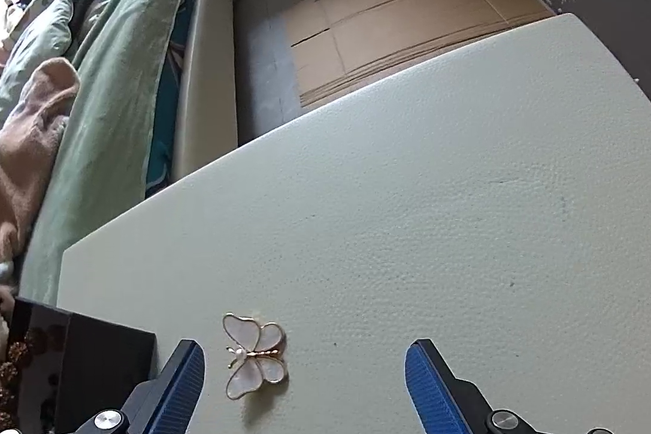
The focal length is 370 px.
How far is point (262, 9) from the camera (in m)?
1.118
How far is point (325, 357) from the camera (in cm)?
15.2
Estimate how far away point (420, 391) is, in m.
0.097
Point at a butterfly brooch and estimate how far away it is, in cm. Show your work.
Position in the image: (257, 354)
Edge pixels: (253, 319), (256, 389)
Apparent size = √((256 − 253)² + (389 − 319)²) = 70 px
Real size ≈ 3.4 cm
Depth = focal length × real size ÷ apparent size = 370 × 3.4 ÷ 70 = 18.0 cm
